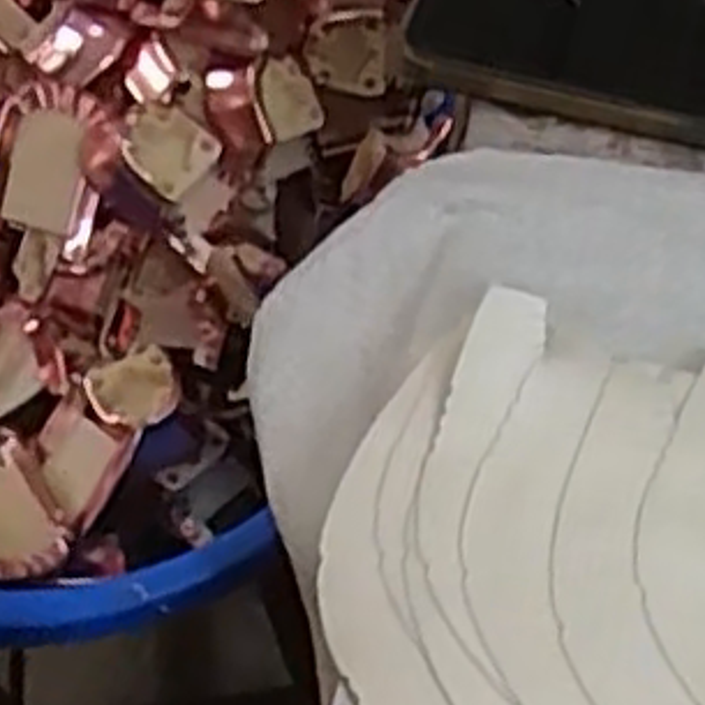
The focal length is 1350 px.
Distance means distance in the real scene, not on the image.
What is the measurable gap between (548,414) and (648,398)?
0.082 feet

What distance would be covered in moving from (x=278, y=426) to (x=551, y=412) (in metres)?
0.083

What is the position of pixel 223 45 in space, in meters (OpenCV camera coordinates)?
(-0.043, -0.104, 0.470)

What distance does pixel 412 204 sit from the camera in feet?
1.151

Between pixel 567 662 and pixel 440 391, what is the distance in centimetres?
7.2

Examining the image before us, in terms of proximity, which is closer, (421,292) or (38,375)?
(421,292)

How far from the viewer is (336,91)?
0.499 meters

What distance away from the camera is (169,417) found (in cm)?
46.9

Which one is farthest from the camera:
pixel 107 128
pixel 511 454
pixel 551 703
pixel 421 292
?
pixel 107 128

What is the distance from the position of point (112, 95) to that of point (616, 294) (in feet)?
0.712

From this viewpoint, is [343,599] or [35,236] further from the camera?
[35,236]

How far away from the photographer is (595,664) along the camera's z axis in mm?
264

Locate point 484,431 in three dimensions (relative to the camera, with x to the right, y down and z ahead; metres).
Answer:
(0.029, 0.017, 0.296)

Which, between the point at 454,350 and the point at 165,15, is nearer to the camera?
the point at 454,350

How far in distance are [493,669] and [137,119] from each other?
24.2 centimetres

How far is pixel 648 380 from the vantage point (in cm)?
31.0

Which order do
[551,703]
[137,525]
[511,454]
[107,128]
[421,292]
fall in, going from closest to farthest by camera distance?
1. [551,703]
2. [511,454]
3. [421,292]
4. [107,128]
5. [137,525]

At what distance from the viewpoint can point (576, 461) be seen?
29.0 cm

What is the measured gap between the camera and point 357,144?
51.0cm

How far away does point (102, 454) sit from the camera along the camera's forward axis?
474 mm

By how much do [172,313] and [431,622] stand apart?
0.233 meters

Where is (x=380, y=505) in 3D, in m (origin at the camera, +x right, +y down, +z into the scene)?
(0.006, 0.034, 0.296)

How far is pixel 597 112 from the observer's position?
36.3 centimetres
